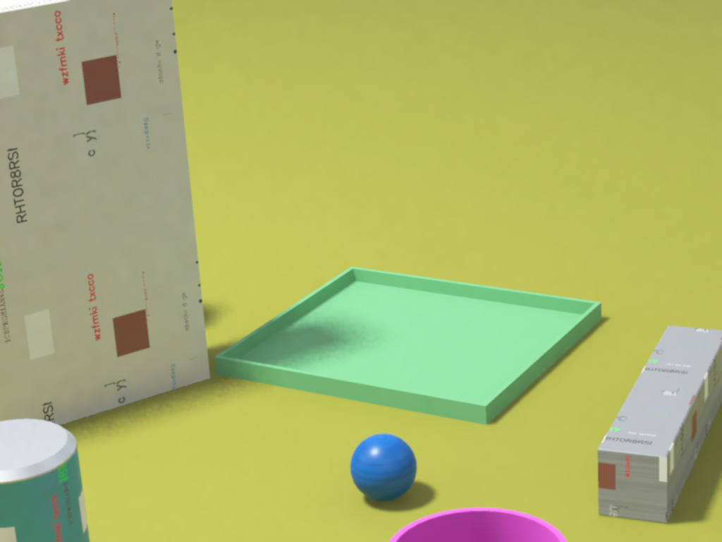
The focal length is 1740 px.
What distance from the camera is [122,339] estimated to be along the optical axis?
1176 millimetres

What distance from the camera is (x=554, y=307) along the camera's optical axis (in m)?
1.295

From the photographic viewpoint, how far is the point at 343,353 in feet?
4.081

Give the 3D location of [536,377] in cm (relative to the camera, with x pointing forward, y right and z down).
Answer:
(119.0, 12.0, 7.3)

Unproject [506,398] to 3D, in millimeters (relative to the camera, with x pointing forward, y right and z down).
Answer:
(1150, 96, 84)

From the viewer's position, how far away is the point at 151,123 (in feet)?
3.758

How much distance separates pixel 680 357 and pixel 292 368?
0.916 ft

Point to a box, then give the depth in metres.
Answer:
[661,426], 1.013 metres

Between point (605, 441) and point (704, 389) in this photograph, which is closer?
point (605, 441)

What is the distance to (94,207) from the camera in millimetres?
1138

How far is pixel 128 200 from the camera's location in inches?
45.31

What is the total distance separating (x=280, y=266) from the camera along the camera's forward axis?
1430 millimetres

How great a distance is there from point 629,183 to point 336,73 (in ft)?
1.790

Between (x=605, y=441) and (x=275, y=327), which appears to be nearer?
(x=605, y=441)

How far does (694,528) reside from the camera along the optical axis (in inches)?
38.79

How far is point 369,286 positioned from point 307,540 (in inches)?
15.51

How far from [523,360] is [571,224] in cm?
29.7
